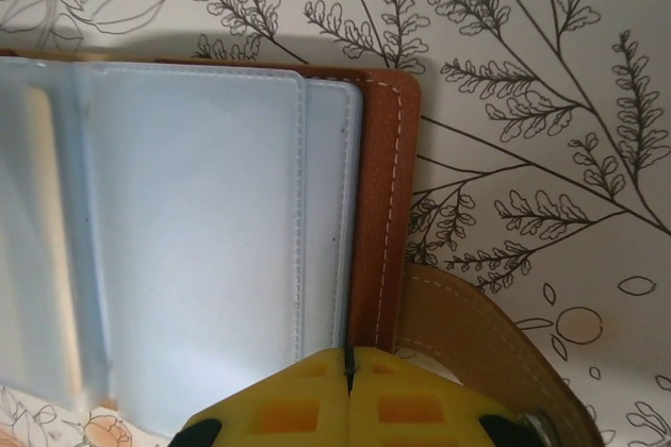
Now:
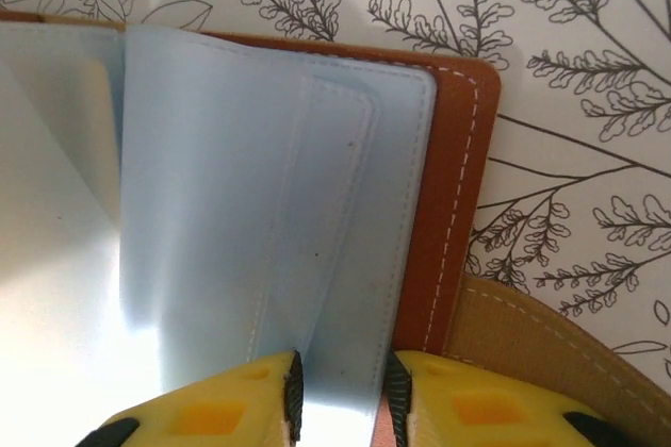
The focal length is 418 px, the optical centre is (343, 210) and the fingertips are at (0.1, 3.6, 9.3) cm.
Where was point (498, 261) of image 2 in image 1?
[414, 245]
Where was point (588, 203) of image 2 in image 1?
[490, 196]
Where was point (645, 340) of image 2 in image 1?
[536, 317]
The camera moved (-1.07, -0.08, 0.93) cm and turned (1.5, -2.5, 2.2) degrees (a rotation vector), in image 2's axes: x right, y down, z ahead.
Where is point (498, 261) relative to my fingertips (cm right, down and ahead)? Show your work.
Match in image 1: (414, 245)
Lens distortion: small
Corrected for the turn = (414, 245) rotated by (-1.5, 2.5, -2.2) degrees = (435, 253)
Disparity in x = 435 - 498 = -63 px
Pixels from centre = 435 - 343 = 92 px
Depth = (focal length * move right - pixels from centre * move ahead) / disparity = (418 * (-1.07) - 92 * 0.93) / (-63) = (-447.26 - 85.56) / (-63) = -532.82 / (-63) = 8.5 cm
Right of the camera = (x - centre x) * depth / focal length = (498 - 343) * 8.5 / 418 = 3.2 cm
Down from the camera = (y - centre y) * depth / focal length = (261 - 210) * 8.5 / 418 = 1.0 cm
Offset = (right, down, depth) - fingertips = (3.2, 1.0, 8.5) - (0.1, 3.6, 9.3) = (3.1, -2.6, -0.8) cm
Between the fingers? no
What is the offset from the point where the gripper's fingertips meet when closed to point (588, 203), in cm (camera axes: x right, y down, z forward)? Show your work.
Match in image 1: (490, 196)
Lens distortion: small
Corrected for the turn = (490, 196) rotated by (-1.5, 2.5, -2.2) degrees = (510, 201)
Disparity in x = 510 - 588 = -78 px
Pixels from centre = 510 - 343 = 167 px
Depth = (focal length * move right - pixels from centre * move ahead) / disparity = (418 * (-1.07) - 167 * 0.93) / (-78) = (-447.26 - 155.31) / (-78) = -602.57 / (-78) = 7.7 cm
Right of the camera = (x - centre x) * depth / focal length = (588 - 343) * 7.7 / 418 = 4.5 cm
Down from the camera = (y - centre y) * depth / focal length = (203 - 210) * 7.7 / 418 = -0.1 cm
Offset = (right, down, depth) - fingertips = (4.5, -0.1, 7.7) - (0.1, 3.6, 9.3) = (4.4, -3.7, -1.6) cm
Between the fingers? no
